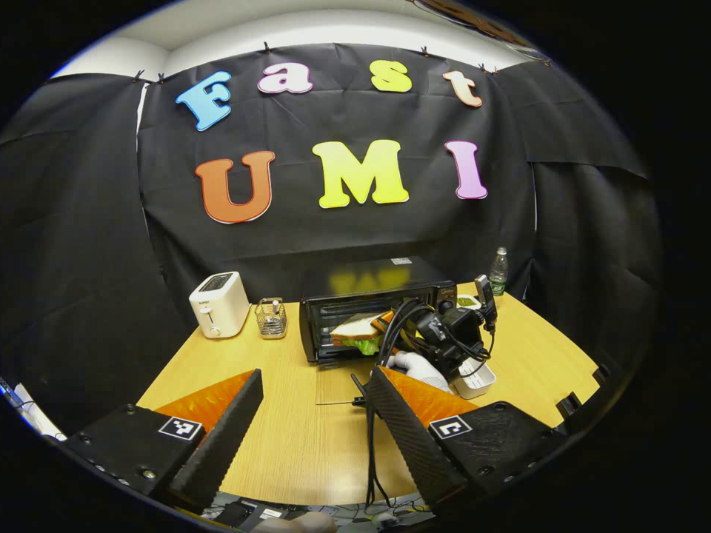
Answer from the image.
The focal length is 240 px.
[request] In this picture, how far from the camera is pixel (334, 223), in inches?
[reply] 32.5
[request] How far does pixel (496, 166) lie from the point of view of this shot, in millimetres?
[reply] 831
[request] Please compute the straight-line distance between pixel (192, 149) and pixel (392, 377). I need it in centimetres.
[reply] 100.1
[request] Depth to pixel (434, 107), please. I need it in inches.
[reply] 29.3
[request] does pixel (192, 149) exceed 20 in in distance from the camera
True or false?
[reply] true
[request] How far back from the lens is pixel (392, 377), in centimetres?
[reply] 12.8
